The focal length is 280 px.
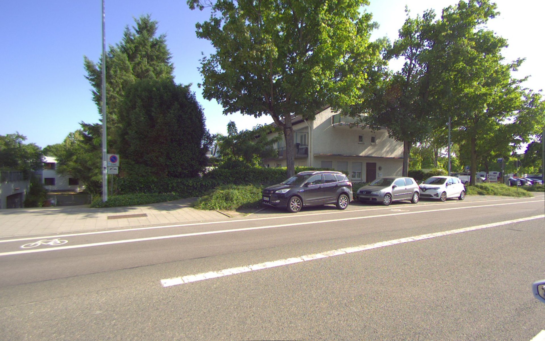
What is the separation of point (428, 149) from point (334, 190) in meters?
28.4

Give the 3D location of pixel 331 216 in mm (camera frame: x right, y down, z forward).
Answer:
(1943, 1445, 9475)

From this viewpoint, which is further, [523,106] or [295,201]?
[523,106]

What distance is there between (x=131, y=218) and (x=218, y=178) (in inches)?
310

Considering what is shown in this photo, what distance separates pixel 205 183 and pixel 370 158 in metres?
19.0

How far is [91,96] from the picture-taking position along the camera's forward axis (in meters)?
28.2

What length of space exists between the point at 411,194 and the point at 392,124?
4948 millimetres

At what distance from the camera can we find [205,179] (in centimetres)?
1620

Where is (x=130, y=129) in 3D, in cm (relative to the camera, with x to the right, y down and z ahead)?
(-702, -200, 1364)

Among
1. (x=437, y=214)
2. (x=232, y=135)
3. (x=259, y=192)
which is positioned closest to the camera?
(x=437, y=214)

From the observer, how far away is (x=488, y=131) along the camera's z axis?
22.6 m

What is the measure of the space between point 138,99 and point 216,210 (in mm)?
7629

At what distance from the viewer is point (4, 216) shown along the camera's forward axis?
9.17 m

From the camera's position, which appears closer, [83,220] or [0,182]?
[83,220]

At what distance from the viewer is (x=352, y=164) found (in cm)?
2817

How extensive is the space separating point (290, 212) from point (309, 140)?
16402 millimetres

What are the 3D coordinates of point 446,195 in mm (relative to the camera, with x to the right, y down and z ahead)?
(12029, 1565, 19550)

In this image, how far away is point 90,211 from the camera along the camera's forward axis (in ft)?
33.5

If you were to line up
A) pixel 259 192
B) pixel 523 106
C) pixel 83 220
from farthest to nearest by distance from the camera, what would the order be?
pixel 523 106 > pixel 259 192 > pixel 83 220

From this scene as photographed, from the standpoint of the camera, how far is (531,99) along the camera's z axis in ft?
74.0

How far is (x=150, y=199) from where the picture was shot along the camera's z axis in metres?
13.2

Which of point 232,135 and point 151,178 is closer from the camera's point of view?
point 151,178

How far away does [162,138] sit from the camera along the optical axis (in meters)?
14.3
